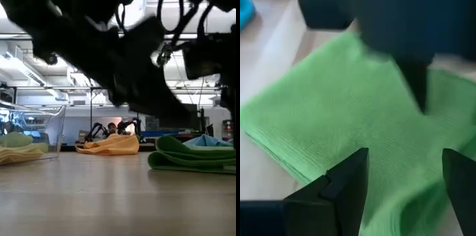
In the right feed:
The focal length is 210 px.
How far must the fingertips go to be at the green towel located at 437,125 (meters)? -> 0.083
